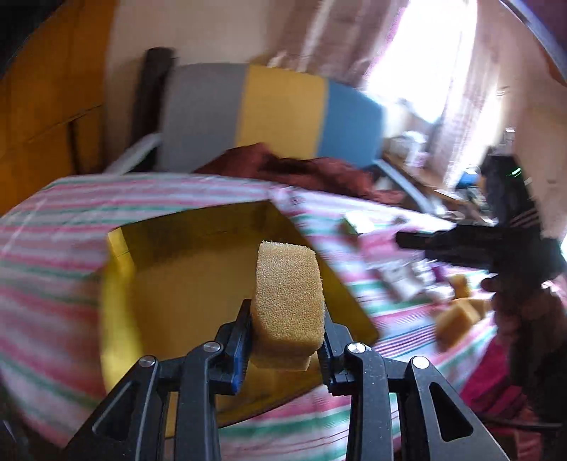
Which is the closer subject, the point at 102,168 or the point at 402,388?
the point at 402,388

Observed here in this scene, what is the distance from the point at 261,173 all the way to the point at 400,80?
4.566 feet

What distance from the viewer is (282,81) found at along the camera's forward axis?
2.557ft

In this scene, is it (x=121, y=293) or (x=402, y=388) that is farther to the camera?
(x=121, y=293)

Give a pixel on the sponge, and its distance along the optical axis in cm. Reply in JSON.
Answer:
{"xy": [288, 301], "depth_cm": 9.6}

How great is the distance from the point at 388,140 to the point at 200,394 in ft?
5.512

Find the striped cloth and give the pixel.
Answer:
(46, 255)

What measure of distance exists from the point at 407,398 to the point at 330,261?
0.307 metres

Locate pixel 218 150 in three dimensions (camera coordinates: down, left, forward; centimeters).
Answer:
(-44.7, 29.0, 89.4)

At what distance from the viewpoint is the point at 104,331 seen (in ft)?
0.501

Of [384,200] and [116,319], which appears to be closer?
[116,319]

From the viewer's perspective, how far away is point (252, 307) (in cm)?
9.5

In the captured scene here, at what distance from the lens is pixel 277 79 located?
77.3 cm

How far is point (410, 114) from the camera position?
116.6 centimetres

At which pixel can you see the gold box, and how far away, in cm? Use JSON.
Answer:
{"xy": [184, 284], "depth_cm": 26.8}

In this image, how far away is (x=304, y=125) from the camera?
0.894 m

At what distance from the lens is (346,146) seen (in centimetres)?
97.9

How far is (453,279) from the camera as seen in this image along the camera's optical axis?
1.174ft

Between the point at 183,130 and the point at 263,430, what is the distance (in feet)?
3.457

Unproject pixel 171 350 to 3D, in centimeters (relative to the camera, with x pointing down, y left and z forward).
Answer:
(11.2, 12.2, 19.8)
